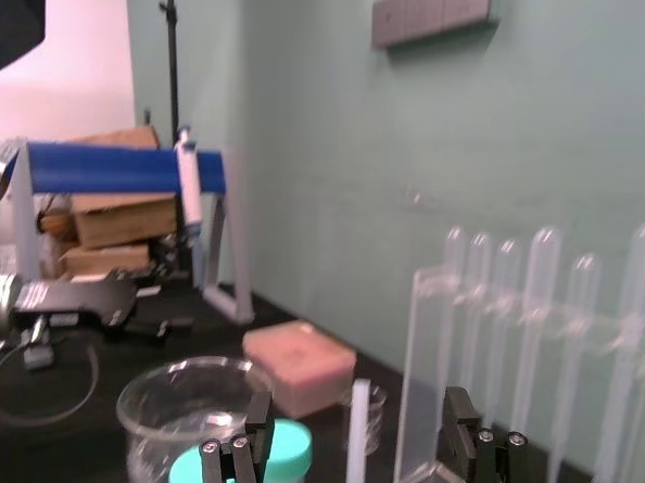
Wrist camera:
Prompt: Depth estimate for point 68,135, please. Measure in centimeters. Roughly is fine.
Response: 236 cm

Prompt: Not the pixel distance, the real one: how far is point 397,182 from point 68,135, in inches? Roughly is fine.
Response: 86 in

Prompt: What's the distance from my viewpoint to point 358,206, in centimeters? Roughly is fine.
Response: 98 cm

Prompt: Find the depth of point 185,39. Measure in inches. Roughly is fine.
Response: 68 in

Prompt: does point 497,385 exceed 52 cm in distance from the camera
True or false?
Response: false

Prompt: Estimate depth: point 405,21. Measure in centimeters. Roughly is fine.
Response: 78 cm

